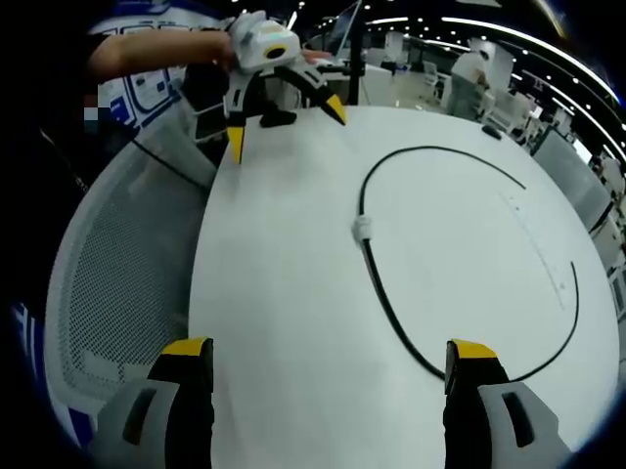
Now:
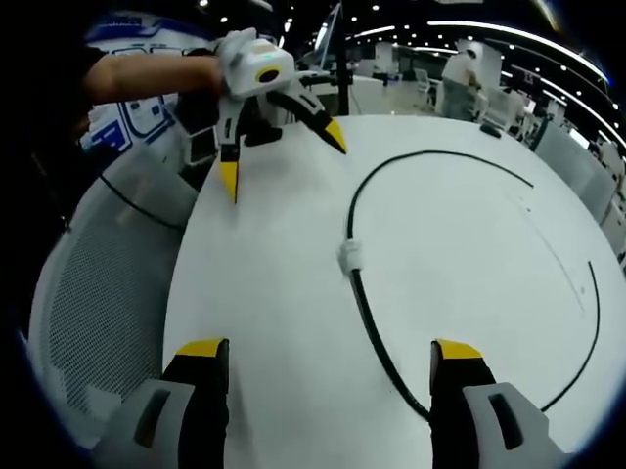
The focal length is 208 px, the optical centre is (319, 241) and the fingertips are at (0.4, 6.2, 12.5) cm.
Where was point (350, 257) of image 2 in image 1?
[362, 229]
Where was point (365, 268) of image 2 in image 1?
[373, 238]
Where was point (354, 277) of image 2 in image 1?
[365, 245]
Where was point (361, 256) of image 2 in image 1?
[371, 229]
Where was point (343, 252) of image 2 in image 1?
[356, 225]
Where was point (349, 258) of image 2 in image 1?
[361, 229]
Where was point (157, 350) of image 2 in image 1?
[179, 319]
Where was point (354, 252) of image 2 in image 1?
[365, 226]
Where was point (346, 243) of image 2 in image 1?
[359, 218]
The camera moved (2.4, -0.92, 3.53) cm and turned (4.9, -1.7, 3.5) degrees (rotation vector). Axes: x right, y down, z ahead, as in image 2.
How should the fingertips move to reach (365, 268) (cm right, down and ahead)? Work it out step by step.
Same point in image 1: (373, 238)
Lens distortion: too large to triangulate
Depth by eye ≈ 20.7 cm
Right of the camera = (x - centre x) · depth / focal length = (365 - 319) · 20.7 / 208 = 4.6 cm
Down from the camera = (y - centre y) · depth / focal length = (268 - 241) · 20.7 / 208 = 2.7 cm
From the fingertips = (right, down, depth) - fingertips = (4.6, 2.7, 20.7) - (0.4, 6.2, 12.5) = (4.2, -3.5, 8.2) cm
Between the fingers? no
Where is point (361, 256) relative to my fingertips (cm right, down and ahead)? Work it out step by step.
Same point in image 1: (371, 229)
Lens distortion: too large to triangulate
Depth by eye ≈ 19.9 cm
Right of the camera = (x - centre x) · depth / focal length = (361 - 319) · 19.9 / 208 = 4.0 cm
Down from the camera = (y - centre y) · depth / focal length = (256 - 241) · 19.9 / 208 = 1.4 cm
From the fingertips = (right, down, depth) - fingertips = (4.0, 1.4, 19.9) - (0.4, 6.2, 12.5) = (3.6, -4.8, 7.4) cm
Between the fingers? no
